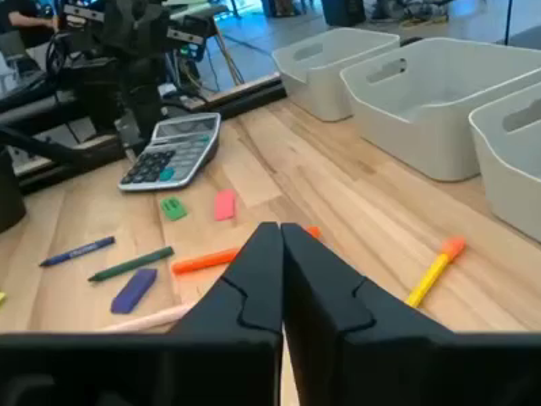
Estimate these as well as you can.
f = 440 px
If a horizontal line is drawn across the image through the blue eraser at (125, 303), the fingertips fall above it.
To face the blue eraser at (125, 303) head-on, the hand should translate 0.114 m left and 0.192 m down.
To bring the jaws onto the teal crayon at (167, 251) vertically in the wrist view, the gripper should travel 0.178 m down.
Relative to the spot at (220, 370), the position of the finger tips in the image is higher.
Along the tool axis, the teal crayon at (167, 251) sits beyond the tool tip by 0.282 m.
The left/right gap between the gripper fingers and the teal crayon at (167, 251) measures 0.087 m left.
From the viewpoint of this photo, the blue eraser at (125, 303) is 0.383 m away.
